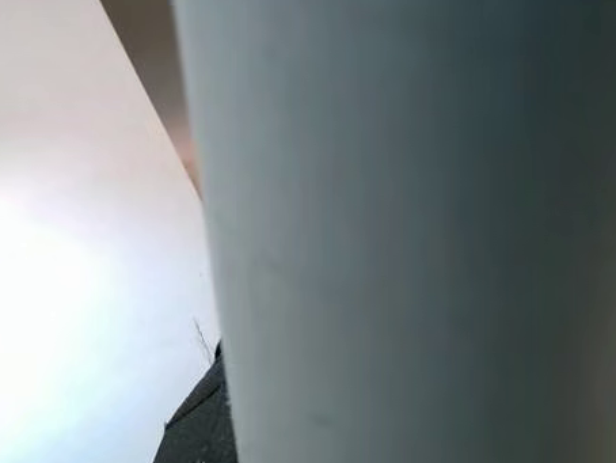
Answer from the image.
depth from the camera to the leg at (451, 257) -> 5.6 centimeters
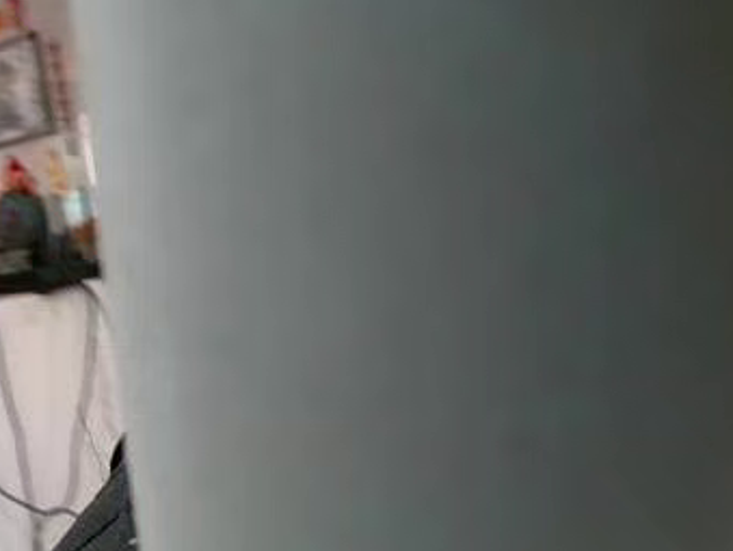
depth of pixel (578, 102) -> 4.6 centimeters
